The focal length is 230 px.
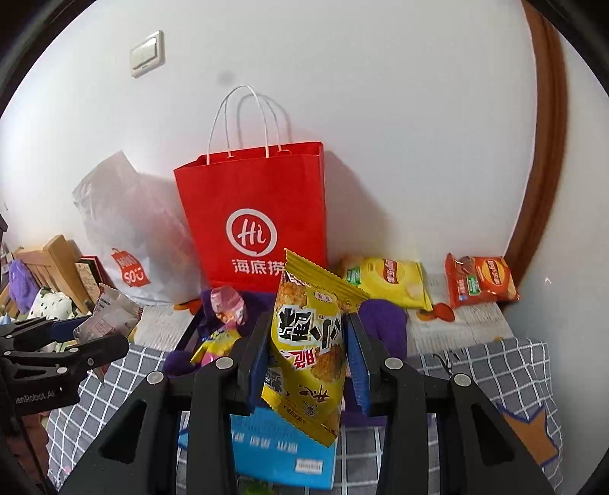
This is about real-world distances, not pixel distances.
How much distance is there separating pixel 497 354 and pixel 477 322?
0.288 ft

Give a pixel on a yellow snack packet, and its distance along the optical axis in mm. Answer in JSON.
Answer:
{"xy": [310, 342], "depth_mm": 92}

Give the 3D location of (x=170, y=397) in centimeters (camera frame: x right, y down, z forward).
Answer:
(-4.8, 4.8, 6.1)

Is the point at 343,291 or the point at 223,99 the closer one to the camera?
the point at 343,291

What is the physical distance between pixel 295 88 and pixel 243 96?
0.09 m

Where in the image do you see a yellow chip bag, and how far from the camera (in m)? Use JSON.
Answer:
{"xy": [388, 280], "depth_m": 0.413}

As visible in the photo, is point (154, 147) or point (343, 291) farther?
point (154, 147)

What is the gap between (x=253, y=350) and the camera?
8.6 cm

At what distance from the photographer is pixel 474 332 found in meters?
0.34

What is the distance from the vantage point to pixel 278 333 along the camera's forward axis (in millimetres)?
94

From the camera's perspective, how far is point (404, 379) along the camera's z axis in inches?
2.63

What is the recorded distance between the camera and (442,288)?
17.41 inches

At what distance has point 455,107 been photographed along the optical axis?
0.917ft

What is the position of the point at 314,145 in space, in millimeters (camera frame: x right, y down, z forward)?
(8, -183, 346)

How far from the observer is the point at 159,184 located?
0.41 m

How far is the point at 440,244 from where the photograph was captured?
1.457 ft

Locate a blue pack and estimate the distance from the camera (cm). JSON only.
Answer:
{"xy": [282, 449], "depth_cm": 17.5}

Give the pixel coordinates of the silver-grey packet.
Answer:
(109, 316)

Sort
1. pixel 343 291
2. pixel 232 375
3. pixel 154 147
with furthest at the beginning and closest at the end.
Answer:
1. pixel 154 147
2. pixel 343 291
3. pixel 232 375

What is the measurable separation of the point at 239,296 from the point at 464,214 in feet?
1.51

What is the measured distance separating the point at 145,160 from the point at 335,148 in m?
0.39
